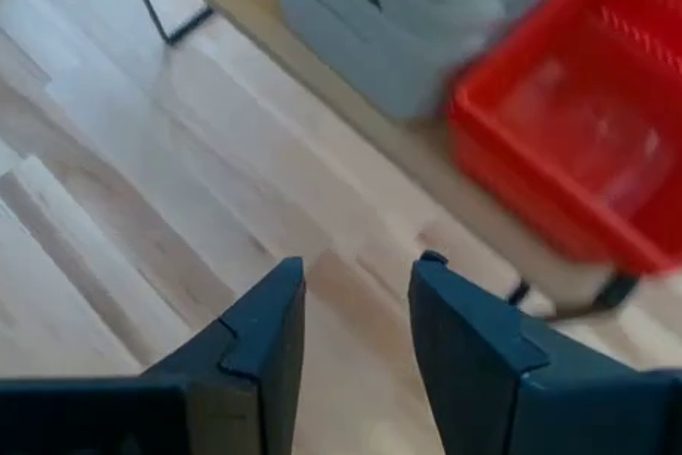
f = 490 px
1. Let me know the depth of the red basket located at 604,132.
Approximately 278mm.
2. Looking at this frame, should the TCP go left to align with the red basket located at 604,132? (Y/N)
N
